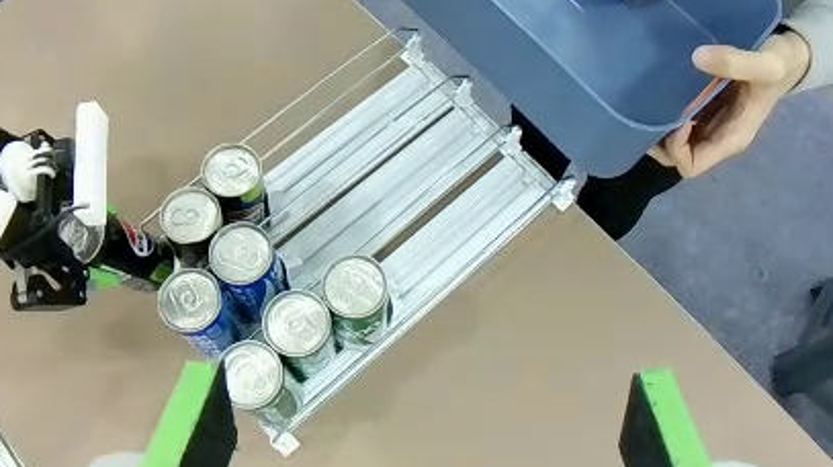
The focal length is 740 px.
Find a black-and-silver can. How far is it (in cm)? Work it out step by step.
Location: (297, 318)
Edges: (276, 351), (327, 309)
Apparent size = √((327 − 276)² + (351 − 309)²) = 66 px
True size ≈ 5.0 cm
Depth = focal length × true size / apparent size = 740 × 5.0 / 66 = 56.1 cm
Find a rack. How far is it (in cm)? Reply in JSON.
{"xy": [387, 168], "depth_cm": 74.6}
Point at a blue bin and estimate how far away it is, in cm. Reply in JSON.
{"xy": [529, 46], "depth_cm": 48.7}
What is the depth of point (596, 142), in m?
0.500
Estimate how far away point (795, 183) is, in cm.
177.0
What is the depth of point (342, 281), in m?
0.560
